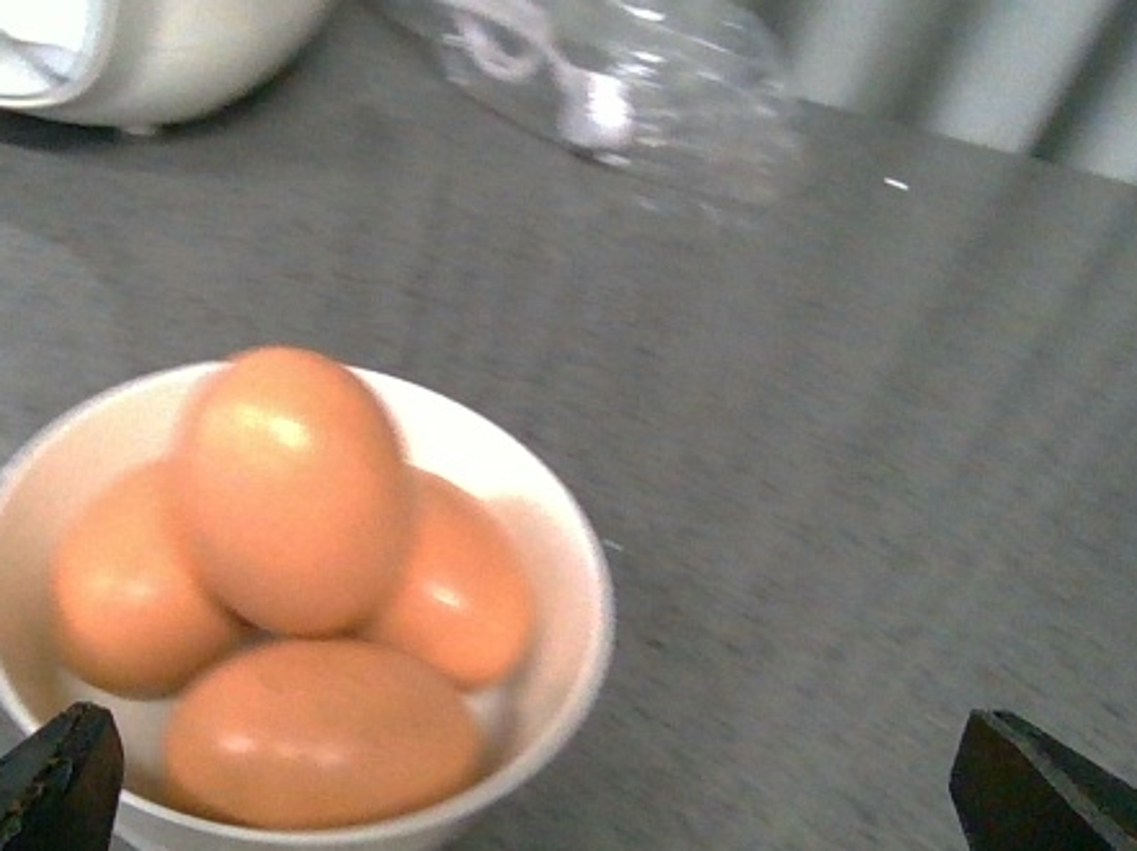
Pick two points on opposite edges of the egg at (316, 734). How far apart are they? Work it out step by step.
Actual span ~ 5.4 cm
Endpoints: (166, 734), (480, 734)
Span in pixels = 480 - 166 = 314 px
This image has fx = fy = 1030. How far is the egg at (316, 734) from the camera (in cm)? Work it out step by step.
Depth = focal length * actual span / span in pixels = 1030 * 5.4 / 314 = 17.7 cm
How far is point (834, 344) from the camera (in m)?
0.379
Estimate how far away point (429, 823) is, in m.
0.156
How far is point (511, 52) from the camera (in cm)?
49.3
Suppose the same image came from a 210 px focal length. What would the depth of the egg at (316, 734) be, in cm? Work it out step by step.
Depth = focal length * actual span / span in pixels = 210 * 5.4 / 314 = 3.6 cm
